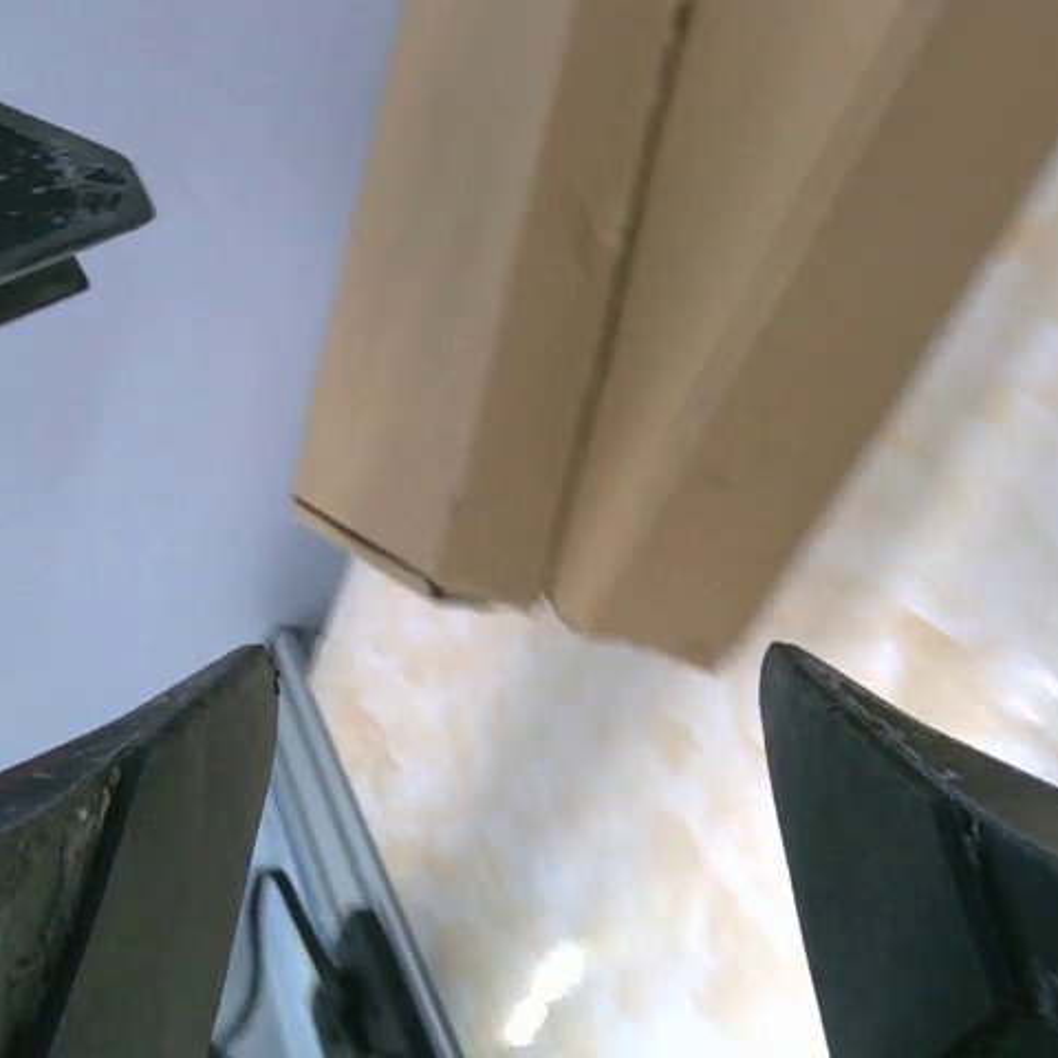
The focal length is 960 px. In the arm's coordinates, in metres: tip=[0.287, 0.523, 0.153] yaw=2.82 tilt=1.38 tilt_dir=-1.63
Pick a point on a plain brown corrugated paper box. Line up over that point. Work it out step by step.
Plain brown corrugated paper box: at (871, 115)
Where the gripper would land: (981, 745)
Offset right in the image ≈ 0.038 m (as if seen from straight overhead; perspective puts the point's pixel left of the landing spot)
Offset up in the image ≈ 0.118 m
Image right, in the arm's axes = (cos(yaw), sin(yaw)) = (cos(2.82), sin(2.82)) = (-0.949, 0.316)
Image up, in the arm's axes = (-sin(yaw), cos(yaw)) = (-0.316, -0.949)
Move = offset right * image right + offset up * image up = 0.038 * (-0.949, 0.316) + 0.118 * (-0.316, -0.949) = (-0.073, -0.100) m
Target = tip + move = (0.287, 0.523) + (-0.073, -0.100) = (0.214, 0.423) m
Distance to move = sqrt((-0.073)^2 + (-0.100)^2) = 0.124 m
Lined up to begin with (within 0.02 m)? 0.124 >= 0.02, so no
